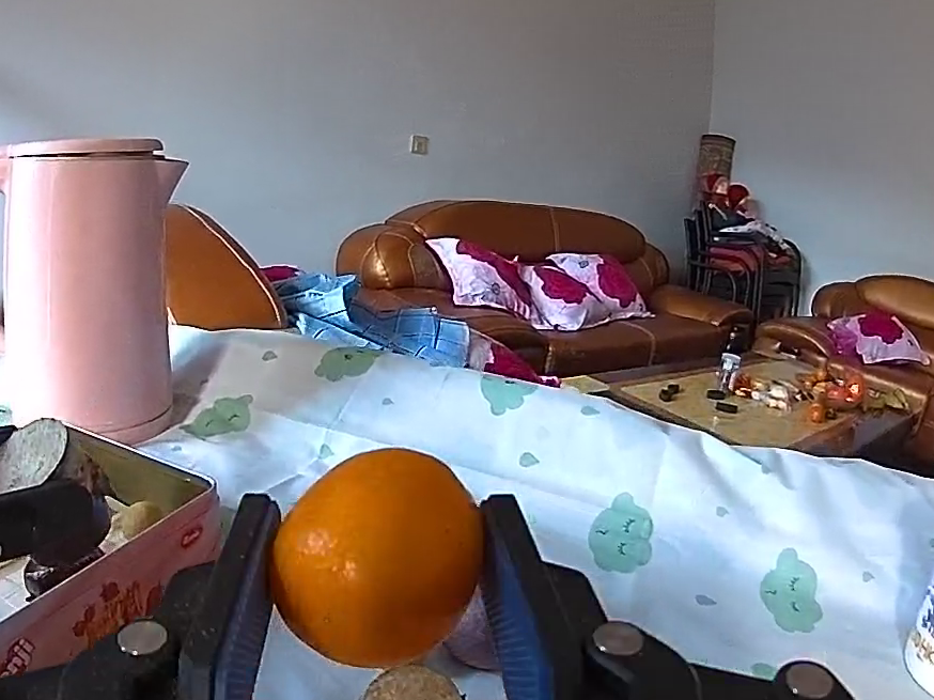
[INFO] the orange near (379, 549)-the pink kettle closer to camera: The orange
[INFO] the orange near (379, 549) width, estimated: 3.7 centimeters
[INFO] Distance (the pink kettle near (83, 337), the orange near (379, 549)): 41.2 centimeters
